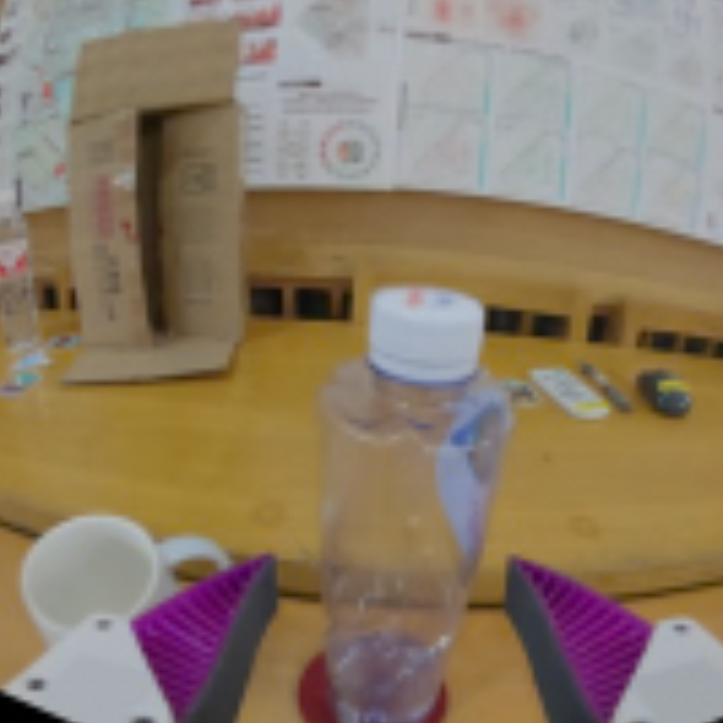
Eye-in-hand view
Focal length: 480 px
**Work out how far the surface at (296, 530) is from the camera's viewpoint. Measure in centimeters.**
29.9 cm

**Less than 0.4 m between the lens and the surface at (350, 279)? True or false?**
False

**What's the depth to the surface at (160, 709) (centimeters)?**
6.5 cm

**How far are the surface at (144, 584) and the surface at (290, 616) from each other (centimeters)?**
10.6 cm

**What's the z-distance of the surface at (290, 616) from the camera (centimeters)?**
28.1 cm

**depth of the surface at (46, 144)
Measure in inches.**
25.5 in

